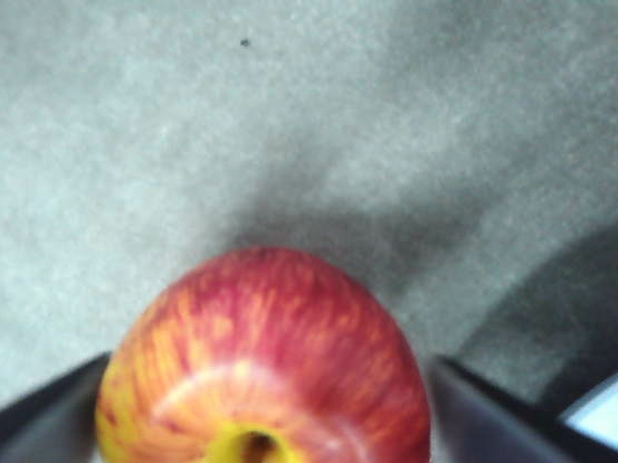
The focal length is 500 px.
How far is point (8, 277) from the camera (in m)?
0.161
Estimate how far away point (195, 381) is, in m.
0.090
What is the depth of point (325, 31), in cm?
13.7
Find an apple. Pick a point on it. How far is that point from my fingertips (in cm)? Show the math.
Where the fingertips would meet: at (275, 364), depth ≈ 13.4 cm
Apple: at (262, 391), depth ≈ 8.9 cm
Forward = object depth − fingertip depth = 8.9 − 13.4 = -4.5 cm
Right of the fingertips ≈ -0.2 cm
Down from the fingertips ≈ -0.4 cm
Distance = √(forward² + right² + down²) = √((-4.5)² + (-0.2)² + (-0.4)²) = 4.5 cm
